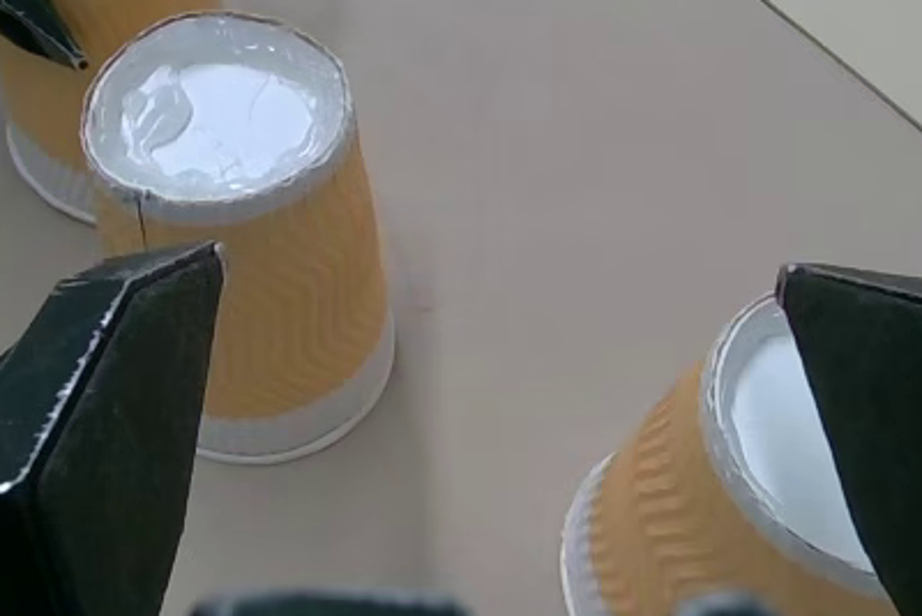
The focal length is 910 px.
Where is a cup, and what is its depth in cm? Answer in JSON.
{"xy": [220, 139], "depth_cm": 17.2}
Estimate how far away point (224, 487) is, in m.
0.21
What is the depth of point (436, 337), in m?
0.24
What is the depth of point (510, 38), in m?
0.32
